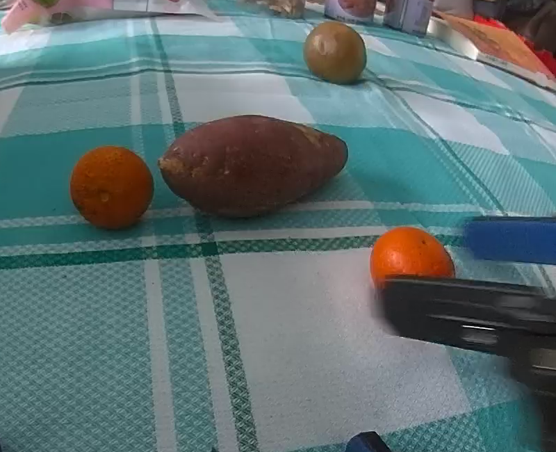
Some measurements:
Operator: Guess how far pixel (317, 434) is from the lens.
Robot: ~4.5 inches
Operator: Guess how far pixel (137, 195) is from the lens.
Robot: ~6.0 inches
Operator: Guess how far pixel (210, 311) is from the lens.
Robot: ~5.5 inches
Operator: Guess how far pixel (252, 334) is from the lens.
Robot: ~5.3 inches
